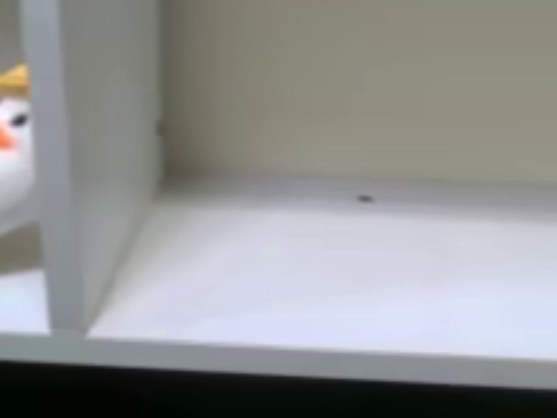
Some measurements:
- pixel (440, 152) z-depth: 45.5 centimeters
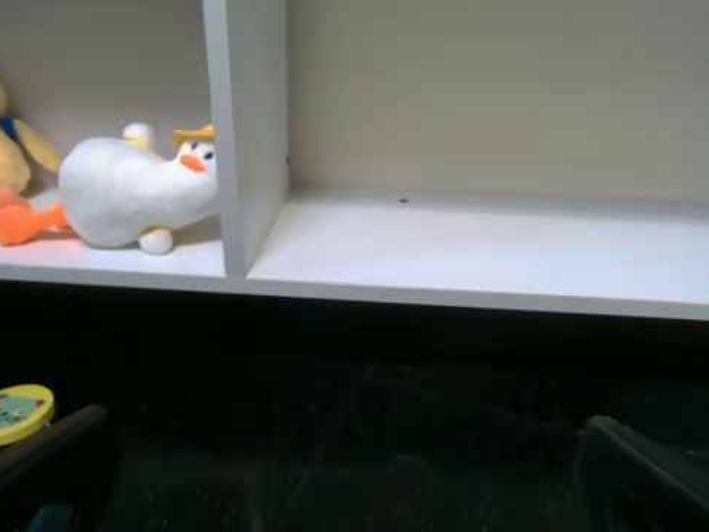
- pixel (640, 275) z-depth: 32.9 centimeters
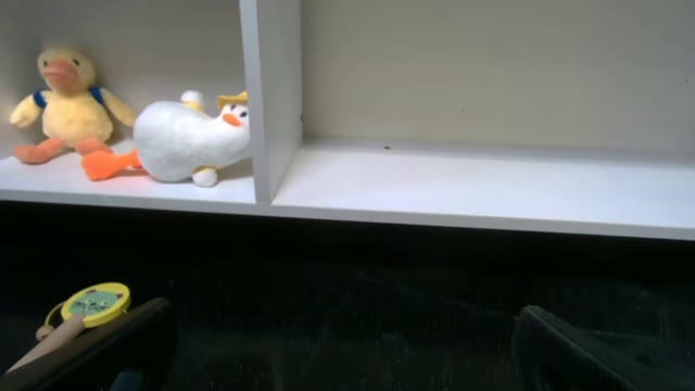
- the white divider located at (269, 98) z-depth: 29.1 centimeters
